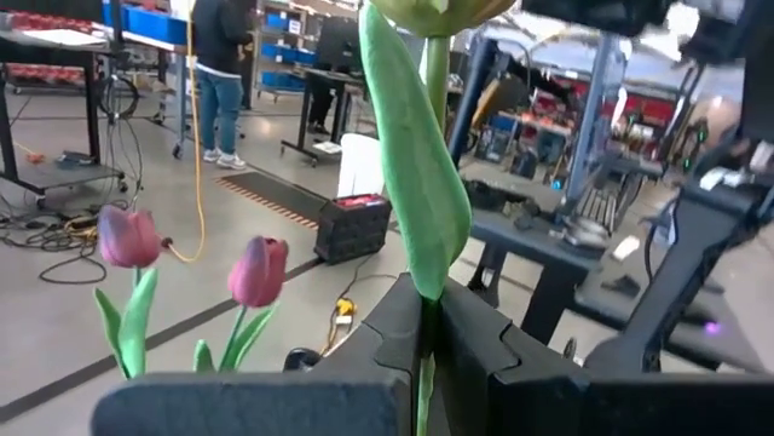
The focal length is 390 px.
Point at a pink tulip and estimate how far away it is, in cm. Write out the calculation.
Location: (256, 279)
Opposite edges: (252, 307), (263, 238)
Size in pixels = sqrt((263 - 252)**2 + (307 - 238)**2) = 70 px
Physical size ~ 4.4 cm
Distance = focal length * physical size / size in pixels = 390 * 4.4 / 70 = 24.5 cm
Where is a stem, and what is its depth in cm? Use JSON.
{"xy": [437, 67], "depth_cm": 8.9}
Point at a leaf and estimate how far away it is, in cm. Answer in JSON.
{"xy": [133, 331], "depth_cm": 26.0}
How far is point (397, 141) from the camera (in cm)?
8.1
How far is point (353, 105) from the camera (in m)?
4.99
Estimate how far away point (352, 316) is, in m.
2.05
